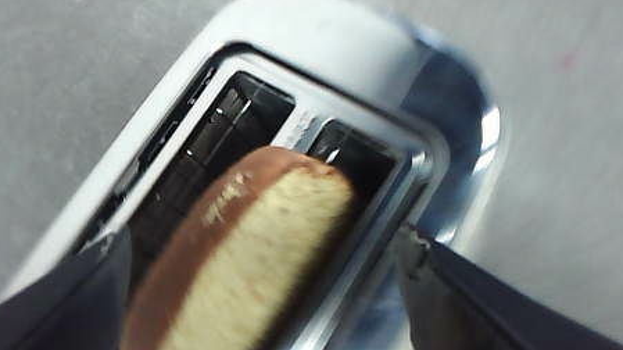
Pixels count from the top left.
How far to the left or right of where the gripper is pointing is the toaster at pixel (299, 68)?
right 1.6 cm
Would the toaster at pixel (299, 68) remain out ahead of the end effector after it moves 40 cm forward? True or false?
false
